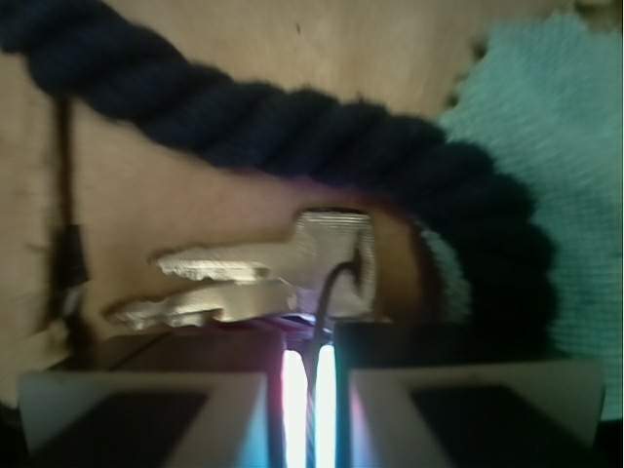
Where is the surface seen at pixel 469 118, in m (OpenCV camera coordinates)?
(0.036, -0.025, 0.064)

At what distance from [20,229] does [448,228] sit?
0.091 m

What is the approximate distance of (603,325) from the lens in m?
0.063

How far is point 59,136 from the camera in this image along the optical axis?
0.206 feet

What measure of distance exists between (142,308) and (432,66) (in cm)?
8.5

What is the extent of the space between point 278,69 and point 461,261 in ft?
0.182

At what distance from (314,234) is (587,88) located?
0.221ft

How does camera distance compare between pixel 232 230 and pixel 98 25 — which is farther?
pixel 232 230

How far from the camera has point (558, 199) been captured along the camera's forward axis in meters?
0.063

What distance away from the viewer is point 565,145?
0.205ft

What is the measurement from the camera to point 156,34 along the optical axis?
5.1 cm

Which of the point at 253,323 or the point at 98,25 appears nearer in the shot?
the point at 98,25

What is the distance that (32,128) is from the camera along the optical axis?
6.1cm

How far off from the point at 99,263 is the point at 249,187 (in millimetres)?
38

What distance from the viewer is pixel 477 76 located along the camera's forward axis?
0.208ft

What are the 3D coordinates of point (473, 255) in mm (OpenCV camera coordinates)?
(36, 3, 64)

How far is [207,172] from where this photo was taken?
7.0 centimetres

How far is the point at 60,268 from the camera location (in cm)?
6.8

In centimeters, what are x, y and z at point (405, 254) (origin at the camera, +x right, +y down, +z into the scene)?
(2.6, 0.4, 7.6)

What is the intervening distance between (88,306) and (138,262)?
17 millimetres
